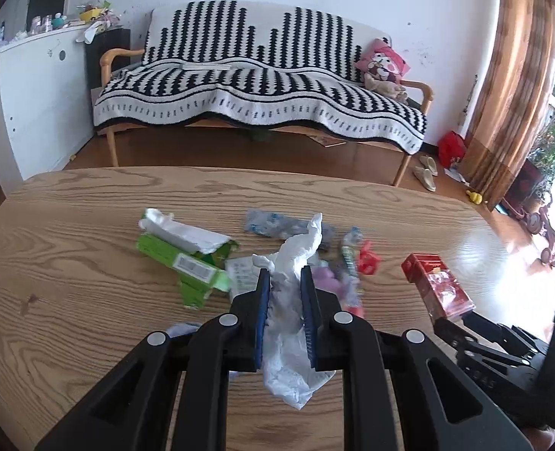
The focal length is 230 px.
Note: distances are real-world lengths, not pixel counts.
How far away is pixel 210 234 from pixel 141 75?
1.043 metres

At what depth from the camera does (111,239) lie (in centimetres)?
25.0

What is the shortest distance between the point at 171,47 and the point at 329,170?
125.0cm

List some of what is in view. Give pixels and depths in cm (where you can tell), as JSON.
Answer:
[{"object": "striped sofa", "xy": [259, 84], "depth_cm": 82.9}, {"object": "wooden table", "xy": [72, 259]}, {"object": "green carton", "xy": [182, 263], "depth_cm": 21.9}, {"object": "crumpled white tissue", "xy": [287, 312], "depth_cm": 11.7}]

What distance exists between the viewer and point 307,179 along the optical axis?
39.9 cm

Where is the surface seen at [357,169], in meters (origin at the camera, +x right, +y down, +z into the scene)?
(0.502, -0.348, 1.378)

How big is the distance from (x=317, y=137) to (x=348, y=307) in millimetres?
1584

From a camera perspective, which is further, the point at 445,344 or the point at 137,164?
the point at 137,164

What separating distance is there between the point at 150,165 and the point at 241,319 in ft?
4.355

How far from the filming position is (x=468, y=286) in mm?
275

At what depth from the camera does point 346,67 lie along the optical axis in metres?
1.171

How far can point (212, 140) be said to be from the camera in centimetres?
137.9

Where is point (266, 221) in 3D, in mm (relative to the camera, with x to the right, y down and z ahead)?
(-13, -4, 281)

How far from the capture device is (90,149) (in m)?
1.191

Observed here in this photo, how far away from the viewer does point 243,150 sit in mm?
1339

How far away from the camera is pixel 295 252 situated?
5.40 inches

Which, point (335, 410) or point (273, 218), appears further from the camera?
point (273, 218)

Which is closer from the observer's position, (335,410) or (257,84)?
(335,410)
